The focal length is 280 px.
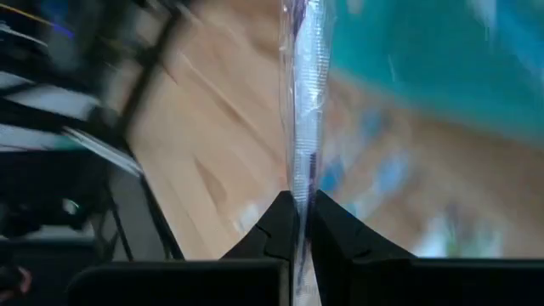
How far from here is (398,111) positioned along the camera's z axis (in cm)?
25.7

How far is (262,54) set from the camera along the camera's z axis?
39.2cm

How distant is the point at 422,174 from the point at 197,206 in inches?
12.36

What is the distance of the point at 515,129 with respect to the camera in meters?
0.20

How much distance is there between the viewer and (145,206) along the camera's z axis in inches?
20.45

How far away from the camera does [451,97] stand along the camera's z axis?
229 millimetres

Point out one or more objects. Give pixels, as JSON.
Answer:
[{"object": "wrapped toothbrush", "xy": [303, 101]}]

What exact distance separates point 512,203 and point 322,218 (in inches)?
7.62

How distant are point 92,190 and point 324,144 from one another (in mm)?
650

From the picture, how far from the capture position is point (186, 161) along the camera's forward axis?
46.2cm

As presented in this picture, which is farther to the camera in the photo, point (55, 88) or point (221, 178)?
point (55, 88)

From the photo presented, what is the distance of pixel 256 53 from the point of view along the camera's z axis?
401 millimetres

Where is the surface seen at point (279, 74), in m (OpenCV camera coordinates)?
(0.003, -0.103, 0.364)

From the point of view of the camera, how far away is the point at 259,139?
1.196 ft

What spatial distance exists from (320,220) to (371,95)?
0.23m

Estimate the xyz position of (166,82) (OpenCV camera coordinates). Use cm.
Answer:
(-22.5, -14.2, 55.9)

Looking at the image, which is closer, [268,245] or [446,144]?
[268,245]

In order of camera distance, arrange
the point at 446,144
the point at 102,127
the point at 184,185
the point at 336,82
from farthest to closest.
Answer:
the point at 102,127 > the point at 184,185 > the point at 336,82 > the point at 446,144
